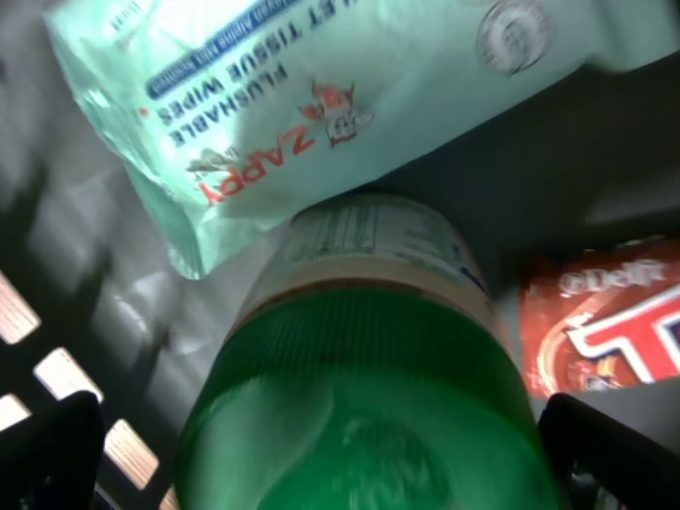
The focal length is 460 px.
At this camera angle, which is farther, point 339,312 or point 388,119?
point 388,119

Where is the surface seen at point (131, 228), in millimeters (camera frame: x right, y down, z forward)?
(-72, -9, 154)

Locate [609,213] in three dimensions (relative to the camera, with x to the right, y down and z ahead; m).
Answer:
(0.077, -0.012, 0.135)

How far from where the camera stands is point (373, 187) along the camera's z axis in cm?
13.7

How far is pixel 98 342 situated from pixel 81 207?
50 millimetres

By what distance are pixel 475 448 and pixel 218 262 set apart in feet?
0.28

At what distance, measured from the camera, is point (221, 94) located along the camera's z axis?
0.336ft

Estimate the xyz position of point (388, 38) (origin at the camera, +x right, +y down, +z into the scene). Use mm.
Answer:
(10, -45, 95)

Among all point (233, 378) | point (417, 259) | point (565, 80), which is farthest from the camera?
point (565, 80)

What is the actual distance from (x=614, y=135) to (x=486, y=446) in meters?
0.10

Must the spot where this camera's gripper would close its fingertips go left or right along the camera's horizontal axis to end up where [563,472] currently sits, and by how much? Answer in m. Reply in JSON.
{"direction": "right", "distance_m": 0.048}

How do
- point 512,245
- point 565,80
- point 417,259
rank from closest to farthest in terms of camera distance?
point 417,259, point 565,80, point 512,245

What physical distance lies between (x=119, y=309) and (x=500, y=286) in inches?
5.23

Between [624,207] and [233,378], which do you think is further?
[624,207]

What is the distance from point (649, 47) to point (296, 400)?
0.329ft

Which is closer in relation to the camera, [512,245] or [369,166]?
[369,166]

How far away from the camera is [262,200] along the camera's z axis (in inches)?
4.50

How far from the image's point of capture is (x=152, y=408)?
0.18m

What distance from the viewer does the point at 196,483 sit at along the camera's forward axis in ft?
0.24

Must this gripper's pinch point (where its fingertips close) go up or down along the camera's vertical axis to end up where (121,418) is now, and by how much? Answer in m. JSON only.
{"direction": "down", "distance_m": 0.027}

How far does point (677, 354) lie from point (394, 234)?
0.09 meters

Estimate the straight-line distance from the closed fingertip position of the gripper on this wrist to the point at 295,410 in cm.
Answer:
3.0

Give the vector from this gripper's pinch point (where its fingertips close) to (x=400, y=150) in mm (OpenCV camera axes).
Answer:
(20, -58, 14)

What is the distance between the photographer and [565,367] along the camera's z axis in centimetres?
14.3

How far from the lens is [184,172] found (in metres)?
0.11

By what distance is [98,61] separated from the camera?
10.8 cm

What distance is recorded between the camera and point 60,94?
0.13 metres
